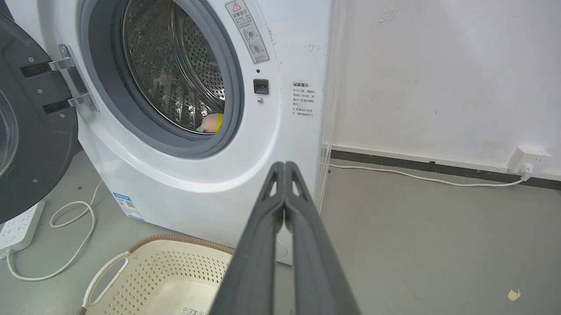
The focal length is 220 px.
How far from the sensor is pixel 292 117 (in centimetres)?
31.2

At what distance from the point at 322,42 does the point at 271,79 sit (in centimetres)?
9.1

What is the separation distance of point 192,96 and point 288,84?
44.4 centimetres

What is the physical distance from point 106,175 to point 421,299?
0.88 meters

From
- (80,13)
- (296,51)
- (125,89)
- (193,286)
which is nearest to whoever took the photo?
(296,51)

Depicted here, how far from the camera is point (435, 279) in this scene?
0.53 metres

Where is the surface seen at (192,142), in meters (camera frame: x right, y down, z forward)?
(-0.196, -0.027, 0.482)

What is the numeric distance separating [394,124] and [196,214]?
74.4 centimetres

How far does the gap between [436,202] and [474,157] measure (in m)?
0.24

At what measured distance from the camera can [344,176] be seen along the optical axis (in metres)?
0.86

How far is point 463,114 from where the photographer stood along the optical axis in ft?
2.34

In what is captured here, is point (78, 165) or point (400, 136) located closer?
point (400, 136)

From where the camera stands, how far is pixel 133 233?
0.68 m

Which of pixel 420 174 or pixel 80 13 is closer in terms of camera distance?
pixel 80 13

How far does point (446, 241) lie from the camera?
61.1cm

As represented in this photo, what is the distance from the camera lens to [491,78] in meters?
0.64

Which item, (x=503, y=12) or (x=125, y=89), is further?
(x=503, y=12)

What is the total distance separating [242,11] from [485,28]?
0.73 m

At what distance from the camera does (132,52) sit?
0.48 metres

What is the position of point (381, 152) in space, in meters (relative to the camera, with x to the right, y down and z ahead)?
(0.416, -0.008, 0.862)

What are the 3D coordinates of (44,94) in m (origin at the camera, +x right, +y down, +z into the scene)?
(-0.454, -0.115, 0.392)

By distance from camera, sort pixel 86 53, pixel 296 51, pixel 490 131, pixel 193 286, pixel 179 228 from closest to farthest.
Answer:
pixel 296 51 < pixel 86 53 < pixel 193 286 < pixel 179 228 < pixel 490 131

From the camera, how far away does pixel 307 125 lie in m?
0.31
